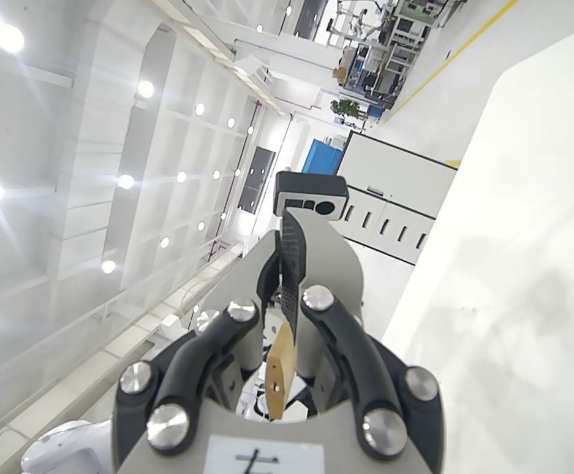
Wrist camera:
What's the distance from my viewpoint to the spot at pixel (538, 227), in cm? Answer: It's 30.2 centimeters away.
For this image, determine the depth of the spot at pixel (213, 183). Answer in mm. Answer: 6189 millimeters from the camera.
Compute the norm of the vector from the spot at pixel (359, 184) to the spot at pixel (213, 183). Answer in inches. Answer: I'd say 186.1 inches.
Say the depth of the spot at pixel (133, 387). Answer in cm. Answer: It's 6.5 centimeters away.
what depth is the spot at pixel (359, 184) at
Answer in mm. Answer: The camera is 2027 millimeters from the spot at pixel (359, 184).
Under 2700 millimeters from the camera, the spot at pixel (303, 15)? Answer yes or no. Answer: No
